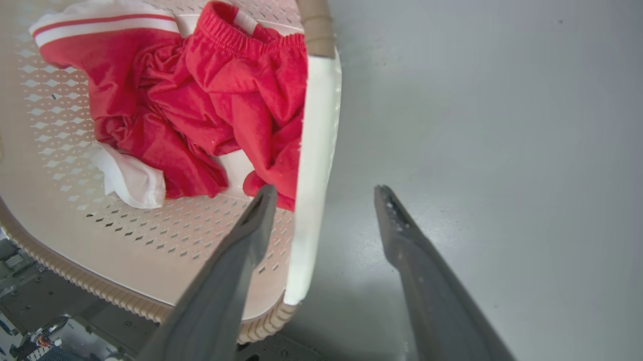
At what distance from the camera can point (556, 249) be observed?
0.799 ft

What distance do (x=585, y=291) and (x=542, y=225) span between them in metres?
0.096

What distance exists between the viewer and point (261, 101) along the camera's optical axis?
20.1 cm

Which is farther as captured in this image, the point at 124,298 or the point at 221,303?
the point at 124,298

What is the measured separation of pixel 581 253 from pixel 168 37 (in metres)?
0.480

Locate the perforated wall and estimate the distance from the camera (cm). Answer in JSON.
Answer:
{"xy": [50, 200], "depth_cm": 23.6}

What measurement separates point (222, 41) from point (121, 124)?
0.498ft

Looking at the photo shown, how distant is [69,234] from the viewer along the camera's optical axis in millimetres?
220

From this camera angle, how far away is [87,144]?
0.271m

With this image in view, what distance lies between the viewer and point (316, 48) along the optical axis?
105 millimetres

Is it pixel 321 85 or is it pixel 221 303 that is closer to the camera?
pixel 221 303

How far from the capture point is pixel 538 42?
20.1 centimetres

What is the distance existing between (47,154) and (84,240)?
10.3cm

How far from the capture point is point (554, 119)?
0.214 meters

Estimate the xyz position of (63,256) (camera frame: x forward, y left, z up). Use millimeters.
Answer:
(200, 219, -69)

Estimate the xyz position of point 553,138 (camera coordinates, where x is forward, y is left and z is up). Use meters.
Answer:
(0.218, -0.215, 0.035)

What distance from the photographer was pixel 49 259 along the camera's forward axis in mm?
194

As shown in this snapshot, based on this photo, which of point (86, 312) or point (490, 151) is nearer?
point (490, 151)
